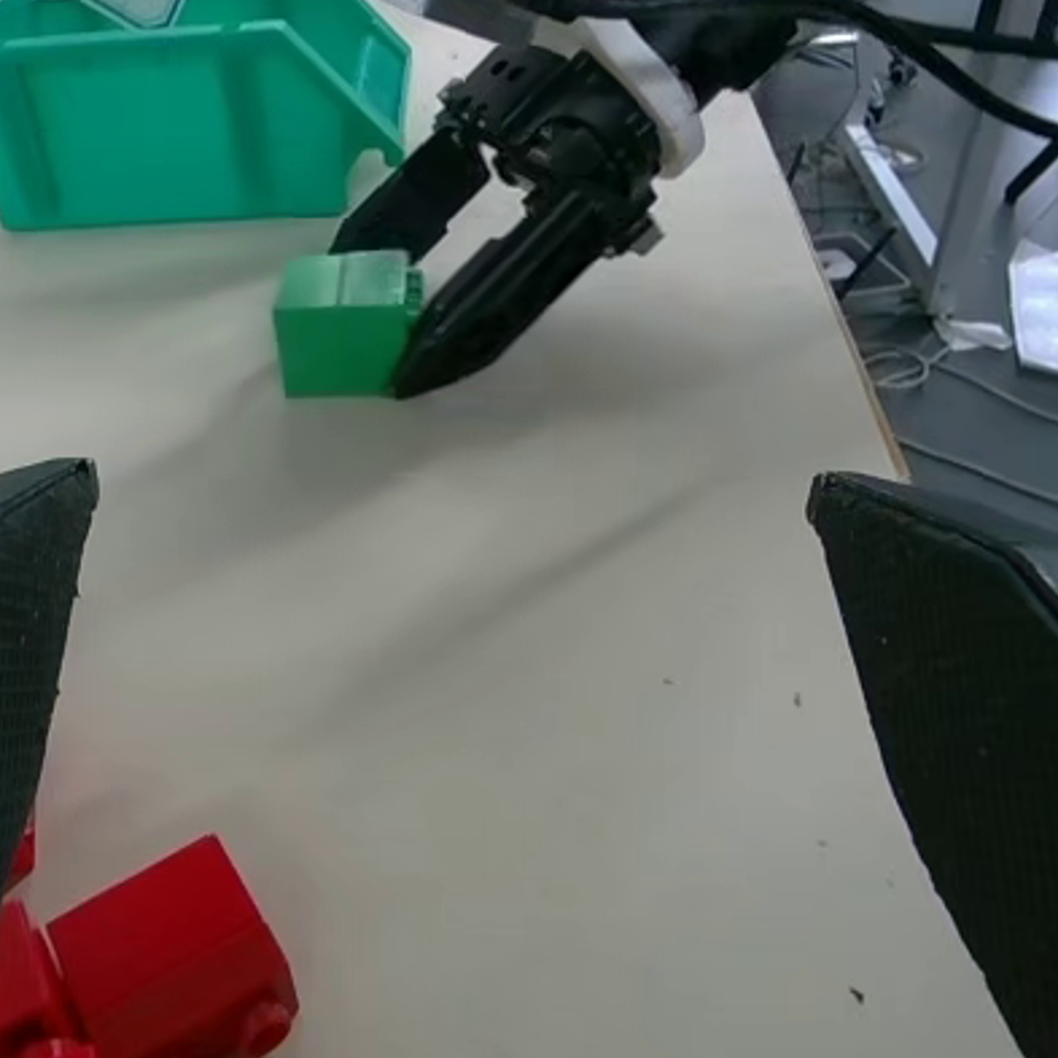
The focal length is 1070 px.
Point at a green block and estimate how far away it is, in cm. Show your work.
Location: (340, 321)
Edge pixels: (349, 254), (349, 397)
Apparent span = 397 - 254 = 143 px
Physical span ≈ 4.3 cm
Distance = focal length × physical span / apparent span = 1070 × 4.3 / 143 = 32.2 cm
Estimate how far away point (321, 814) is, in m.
0.200
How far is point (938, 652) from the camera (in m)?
0.081
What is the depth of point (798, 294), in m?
0.341
